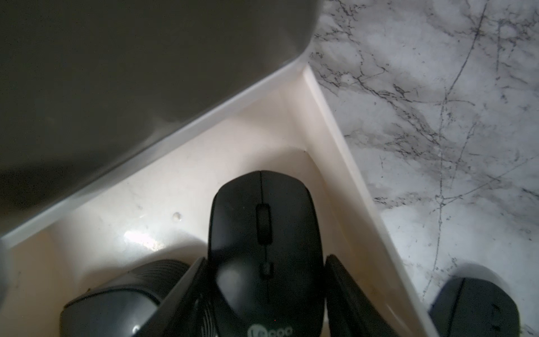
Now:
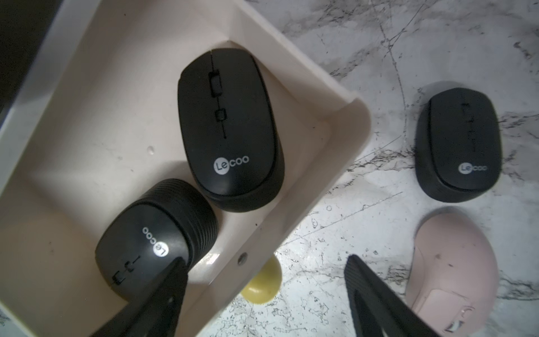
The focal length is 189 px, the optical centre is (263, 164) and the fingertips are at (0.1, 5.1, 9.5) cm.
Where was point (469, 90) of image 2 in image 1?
[502, 292]
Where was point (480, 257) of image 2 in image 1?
out of view
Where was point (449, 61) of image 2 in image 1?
[491, 248]
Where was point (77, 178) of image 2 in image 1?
[86, 207]
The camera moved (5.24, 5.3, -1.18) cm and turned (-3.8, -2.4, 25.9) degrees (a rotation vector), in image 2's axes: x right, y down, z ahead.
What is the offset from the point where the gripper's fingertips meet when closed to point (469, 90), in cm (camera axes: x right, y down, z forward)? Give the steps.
Match in image 1: (502, 292)
Lens distortion: small
Without the rotation = (502, 292) rotated by (3.8, 2.4, -25.9) degrees = (549, 161)
Parallax in x = 549 - 469 = 80 px
Pixels from centre = 549 - 263 = 286 px
Depth = (focal length * move right - pixels from centre * move ahead) / parallax = (189 * 5.24 - 286 * (-1.18)) / 80 = (990.36 - (-337.48)) / 80 = 1327.84 / 80 = 16.6 cm
Right of the camera ≈ 18.2 cm
Down from the camera ≈ -6.0 cm
Offset = (right, down, depth) - fingertips = (18.2, -6.0, 16.6) - (0.1, 5.1, 9.5) = (18.1, -11.1, 7.1) cm
Between the fingers? no
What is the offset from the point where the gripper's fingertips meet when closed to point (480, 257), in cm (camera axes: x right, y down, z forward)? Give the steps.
Match in image 1: out of view, so can't triangulate
Depth ≈ 16.3 cm
Right of the camera ≈ 18.8 cm
Down from the camera ≈ 7.6 cm
Offset = (right, down, depth) - fingertips = (18.8, 7.6, 16.3) - (0.1, 5.1, 9.5) = (18.7, 2.5, 6.8) cm
Between the fingers? no
